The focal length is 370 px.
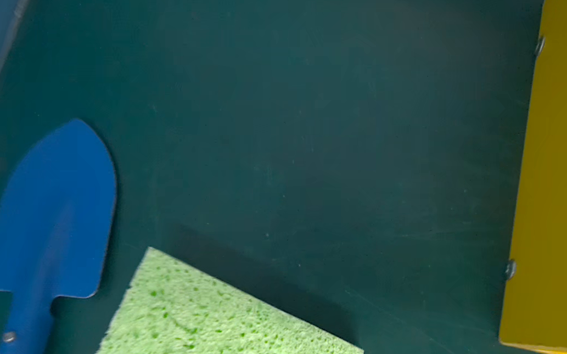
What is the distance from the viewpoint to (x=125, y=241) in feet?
0.727

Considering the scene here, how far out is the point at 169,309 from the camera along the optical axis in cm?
18.4

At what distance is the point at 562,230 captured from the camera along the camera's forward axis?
13.1cm

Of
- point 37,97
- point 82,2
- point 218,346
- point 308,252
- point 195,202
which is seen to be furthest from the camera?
point 82,2

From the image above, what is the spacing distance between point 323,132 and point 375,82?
4.4 centimetres

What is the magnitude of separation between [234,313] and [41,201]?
0.421ft

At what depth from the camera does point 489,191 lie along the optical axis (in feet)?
0.634

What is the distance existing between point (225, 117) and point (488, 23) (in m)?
0.171

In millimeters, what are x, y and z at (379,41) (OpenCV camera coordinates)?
(61, -76, 239)

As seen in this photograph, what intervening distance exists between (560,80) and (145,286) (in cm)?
22.3

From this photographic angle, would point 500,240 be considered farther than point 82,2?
No

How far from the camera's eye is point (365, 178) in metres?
0.209

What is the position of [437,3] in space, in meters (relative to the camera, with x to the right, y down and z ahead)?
(0.099, -0.100, 0.242)

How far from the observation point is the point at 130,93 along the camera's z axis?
0.254 m

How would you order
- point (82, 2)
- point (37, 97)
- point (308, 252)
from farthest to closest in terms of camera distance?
1. point (82, 2)
2. point (37, 97)
3. point (308, 252)

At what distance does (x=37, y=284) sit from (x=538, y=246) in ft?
0.823

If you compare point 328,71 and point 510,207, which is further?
point 328,71

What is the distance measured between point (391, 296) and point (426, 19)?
0.163 meters

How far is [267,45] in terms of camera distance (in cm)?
25.1

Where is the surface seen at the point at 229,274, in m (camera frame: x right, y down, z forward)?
(-0.029, 0.051, 0.205)

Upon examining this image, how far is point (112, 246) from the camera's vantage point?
0.728 ft

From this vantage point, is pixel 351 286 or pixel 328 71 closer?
pixel 351 286

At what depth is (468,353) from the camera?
167 millimetres
